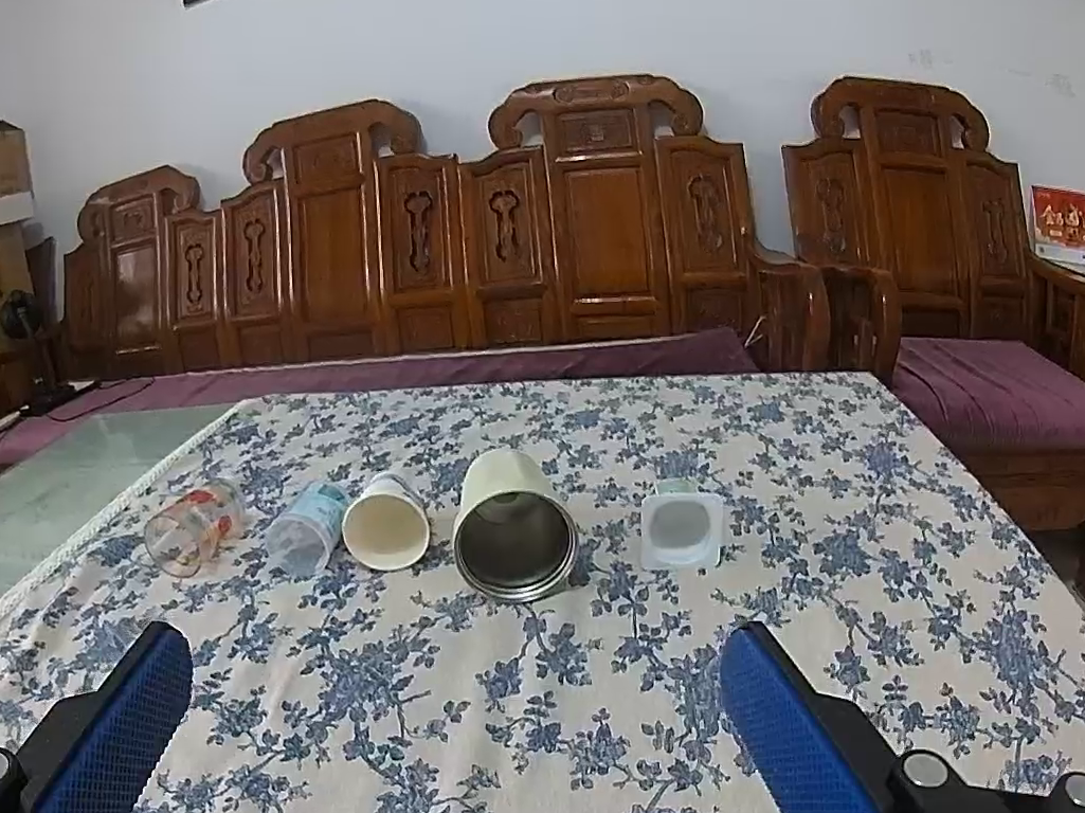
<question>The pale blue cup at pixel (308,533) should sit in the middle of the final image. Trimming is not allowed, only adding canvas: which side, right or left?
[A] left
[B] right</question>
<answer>A</answer>
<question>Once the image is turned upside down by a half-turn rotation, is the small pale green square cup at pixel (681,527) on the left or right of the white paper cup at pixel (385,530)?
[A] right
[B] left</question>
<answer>B</answer>
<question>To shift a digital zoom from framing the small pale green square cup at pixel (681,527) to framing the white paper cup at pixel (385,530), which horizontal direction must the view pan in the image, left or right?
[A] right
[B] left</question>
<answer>B</answer>
